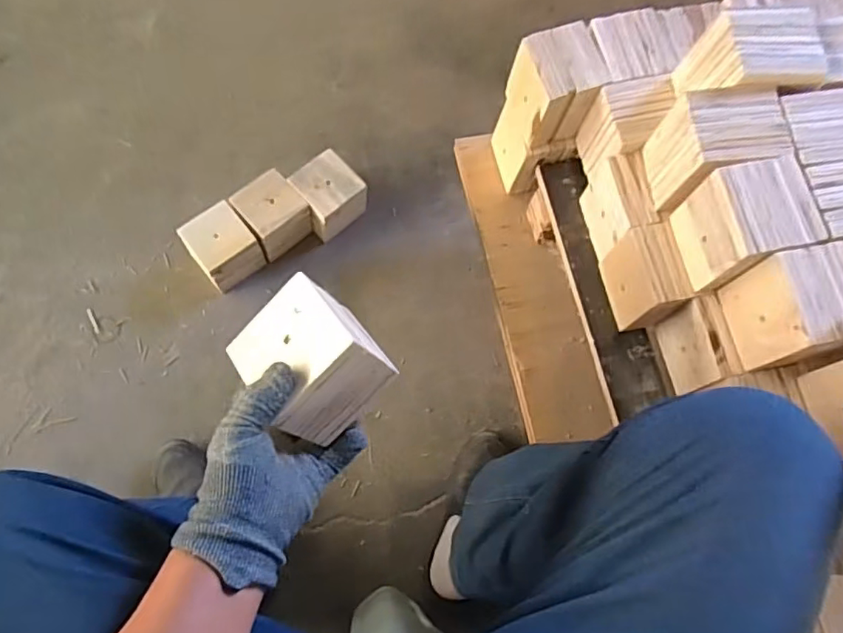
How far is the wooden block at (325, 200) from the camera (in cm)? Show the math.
Edges: (305, 163), (350, 224)
Real size ≈ 12.6 cm
Size in the image = √((350 − 305)² + (224 − 163)²) = 76 px
Focal length ≈ 570 px
Depth = focal length × real size / size in the image = 570 × 12.6 / 76 = 94.5 cm
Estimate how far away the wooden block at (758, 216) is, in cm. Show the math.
Edges: (676, 246), (809, 189)
Real size ≈ 14.5 cm
Size in the image = √((809 − 676)² + (246 − 189)²) = 145 px
Depth = focal length × real size / size in the image = 570 × 14.5 / 145 = 57.0 cm
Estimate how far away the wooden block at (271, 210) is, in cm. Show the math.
Edges: (253, 180), (296, 245)
Real size ≈ 12.8 cm
Size in the image = √((296 − 253)² + (245 − 180)²) = 78 px
Depth = focal length × real size / size in the image = 570 × 12.8 / 78 = 93.5 cm
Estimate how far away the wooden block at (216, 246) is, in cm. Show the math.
Edges: (200, 213), (245, 280)
Real size ≈ 12.8 cm
Size in the image = √((245 − 200)² + (280 − 213)²) = 81 px
Depth = focal length × real size / size in the image = 570 × 12.8 / 81 = 90.1 cm
